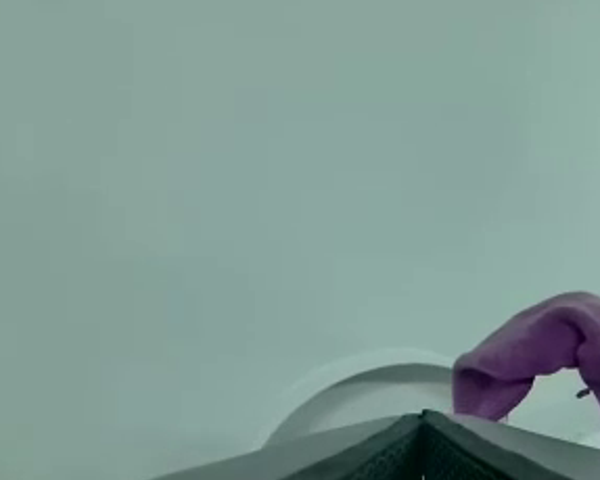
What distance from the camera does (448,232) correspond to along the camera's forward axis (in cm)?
40.8

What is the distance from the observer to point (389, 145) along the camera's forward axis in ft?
1.334

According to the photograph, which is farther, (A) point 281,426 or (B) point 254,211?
(B) point 254,211

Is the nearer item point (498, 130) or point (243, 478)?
point (243, 478)

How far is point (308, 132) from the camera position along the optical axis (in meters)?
0.401

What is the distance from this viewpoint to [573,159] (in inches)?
16.47

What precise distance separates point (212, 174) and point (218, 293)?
0.139 metres

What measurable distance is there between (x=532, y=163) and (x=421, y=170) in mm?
209

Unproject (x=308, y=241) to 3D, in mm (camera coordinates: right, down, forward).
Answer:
(10, 1, 395)

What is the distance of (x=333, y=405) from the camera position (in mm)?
350

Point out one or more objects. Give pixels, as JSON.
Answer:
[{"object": "cloth", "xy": [569, 345]}]

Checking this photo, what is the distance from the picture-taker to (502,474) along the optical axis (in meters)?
0.052

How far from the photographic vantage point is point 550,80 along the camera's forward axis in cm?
42.0

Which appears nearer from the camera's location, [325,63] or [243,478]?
[243,478]

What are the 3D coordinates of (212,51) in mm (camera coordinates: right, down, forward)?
(-126, -243, 403)

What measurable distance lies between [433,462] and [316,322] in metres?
0.305

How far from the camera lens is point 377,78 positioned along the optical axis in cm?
40.9

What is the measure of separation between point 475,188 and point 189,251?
0.392 metres
